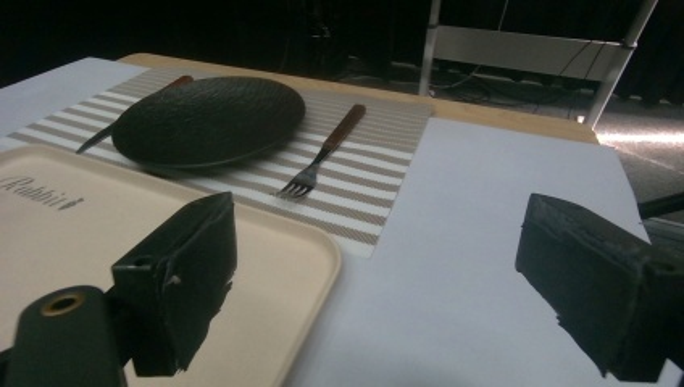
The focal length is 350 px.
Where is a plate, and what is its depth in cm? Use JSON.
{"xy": [210, 121], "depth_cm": 41.2}
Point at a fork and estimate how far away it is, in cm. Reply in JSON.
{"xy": [300, 186], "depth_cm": 32.8}
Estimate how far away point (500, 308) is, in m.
0.231
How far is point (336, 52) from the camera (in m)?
2.035
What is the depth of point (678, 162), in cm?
142.1
